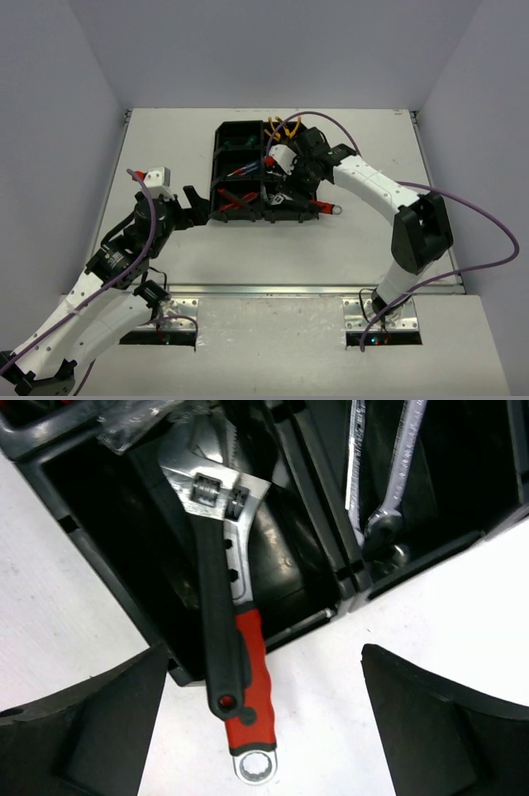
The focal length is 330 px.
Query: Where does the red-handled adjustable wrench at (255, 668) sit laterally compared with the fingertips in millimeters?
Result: 7 millimeters to the left.
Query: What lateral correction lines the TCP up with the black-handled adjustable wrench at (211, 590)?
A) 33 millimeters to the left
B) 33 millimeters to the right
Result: A
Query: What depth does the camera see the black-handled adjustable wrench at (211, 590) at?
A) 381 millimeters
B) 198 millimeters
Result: B
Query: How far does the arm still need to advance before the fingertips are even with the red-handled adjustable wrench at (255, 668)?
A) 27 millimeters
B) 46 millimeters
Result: A
